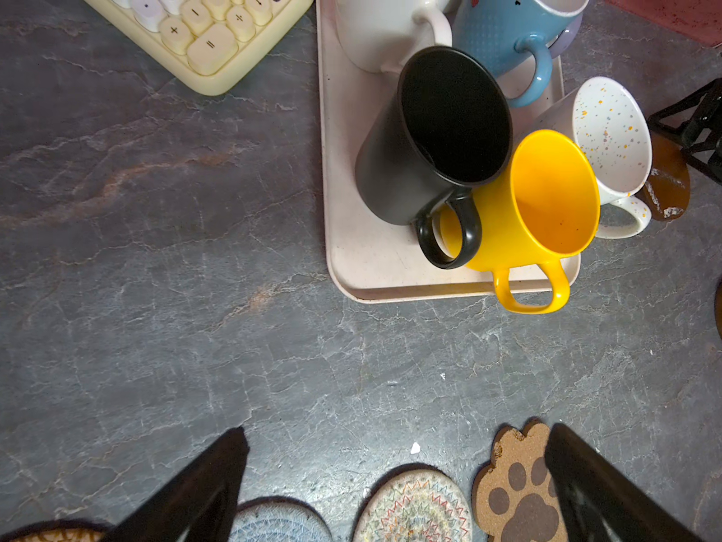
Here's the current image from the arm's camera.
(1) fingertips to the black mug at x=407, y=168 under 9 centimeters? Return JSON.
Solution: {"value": false}
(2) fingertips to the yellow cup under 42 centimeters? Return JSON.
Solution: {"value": true}
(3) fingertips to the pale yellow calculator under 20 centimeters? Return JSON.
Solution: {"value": false}
